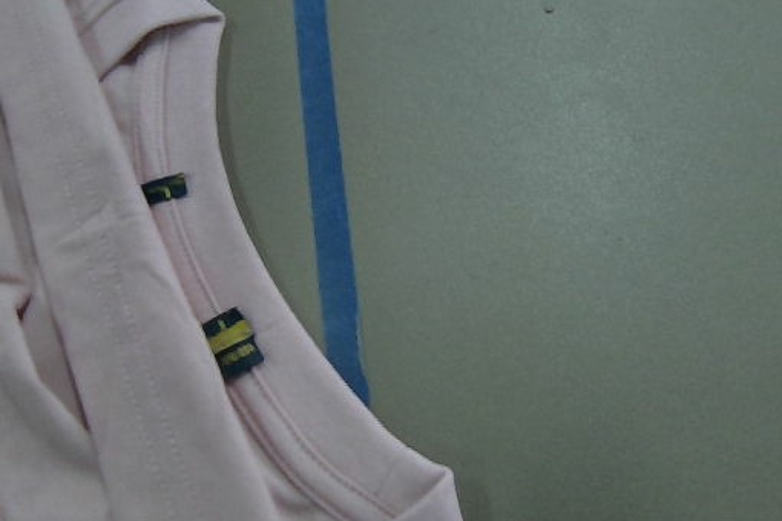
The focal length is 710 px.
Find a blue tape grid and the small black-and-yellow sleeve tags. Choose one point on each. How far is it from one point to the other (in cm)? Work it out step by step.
Blue tape grid: pixel (318, 161), depth: about 20.5 cm
Small black-and-yellow sleeve tags: pixel (233, 344), depth: about 18.7 cm
Offset across the image: about 5.4 cm
Depth offset = 20.5 - 18.7 = 1.8 cm
Distance = sqrt(offset across the image^2 + depth offset^2) = sqrt(5.4^2 + 1.8^2) = 5.7 cm
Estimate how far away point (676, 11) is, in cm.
22.2
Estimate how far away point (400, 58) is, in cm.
21.7
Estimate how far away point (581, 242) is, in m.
0.196
